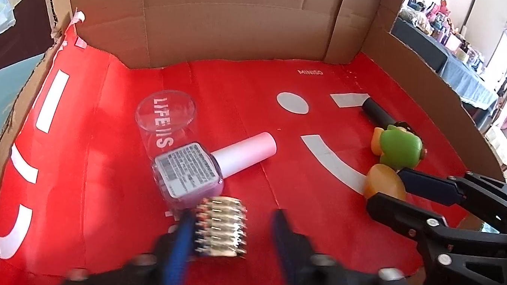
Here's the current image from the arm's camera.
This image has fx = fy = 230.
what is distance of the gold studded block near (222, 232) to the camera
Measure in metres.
roughly 0.105 m
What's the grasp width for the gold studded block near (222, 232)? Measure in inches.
roughly 1.0 in
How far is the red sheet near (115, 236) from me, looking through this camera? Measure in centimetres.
roughly 11.0 cm
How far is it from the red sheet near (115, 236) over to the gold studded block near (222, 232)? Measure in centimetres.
roughly 6.0 cm
